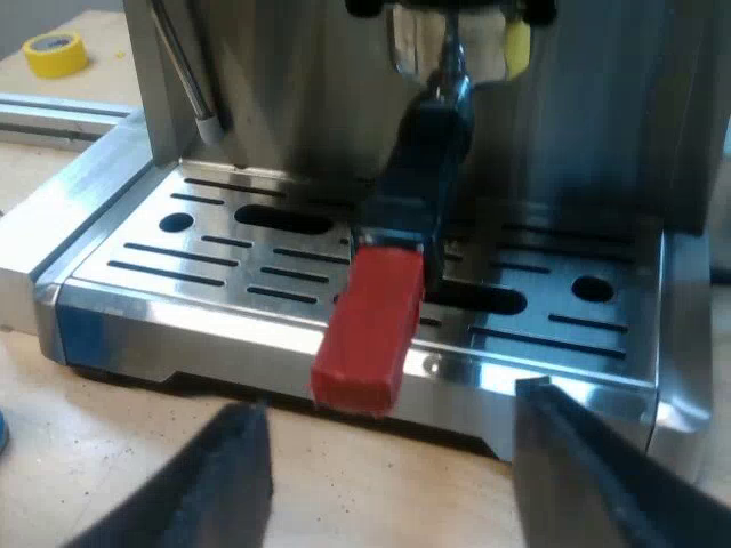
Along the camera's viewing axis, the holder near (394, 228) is 20.2 centimetres out.
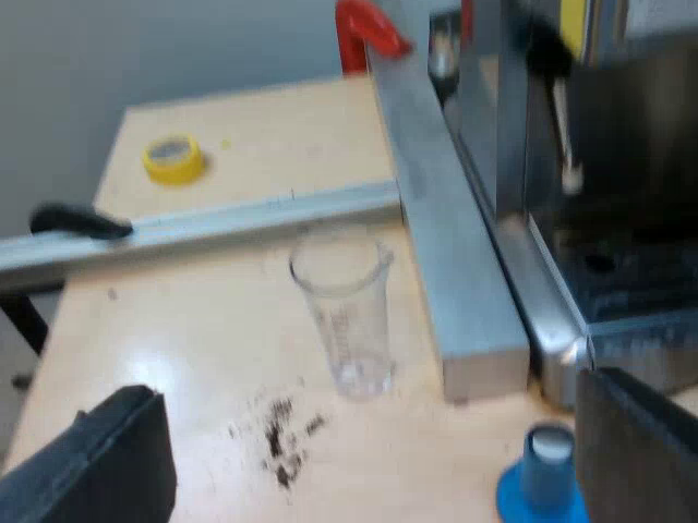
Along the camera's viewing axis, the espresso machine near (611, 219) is 43.1 centimetres out.
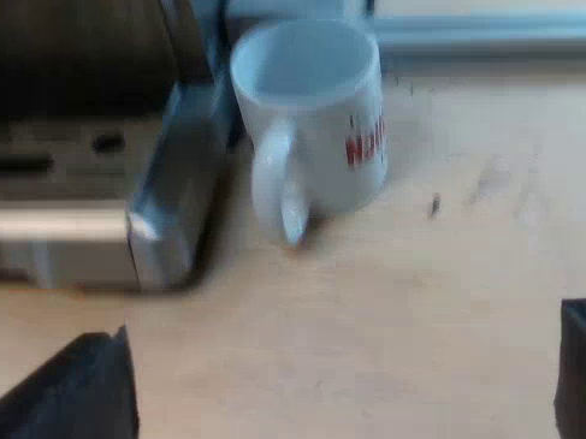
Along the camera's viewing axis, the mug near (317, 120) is 38.4 centimetres out.
